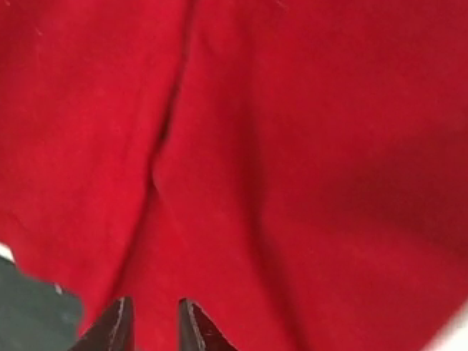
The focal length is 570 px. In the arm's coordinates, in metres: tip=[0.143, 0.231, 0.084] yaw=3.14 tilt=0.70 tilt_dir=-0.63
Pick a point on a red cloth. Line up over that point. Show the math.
Red cloth: pixel (288, 111)
Going straight down, the gripper lands at: (269, 216)
Error right in the picture ≈ 0.004 m
Error up in the picture ≈ 0.039 m
Picture right, in the arm's axes = (cos(yaw), sin(yaw)) = (cos(3.14), sin(3.14)) = (-1.000, 0.002)
Picture up, in the arm's axes = (-sin(yaw), cos(yaw)) = (-0.002, -1.000)
Move = error right * picture right + error up * picture up = 0.004 * (-1.000, 0.002) + 0.039 * (-0.002, -1.000) = (-0.004, -0.039) m
Target = tip + move = (0.143, 0.231) + (-0.004, -0.039) = (0.139, 0.192) m
Distance to move = sqrt((-0.004)^2 + (-0.039)^2) = 0.039 m
Already lined up (within 0.02 m)? 0.039 >= 0.02, so no
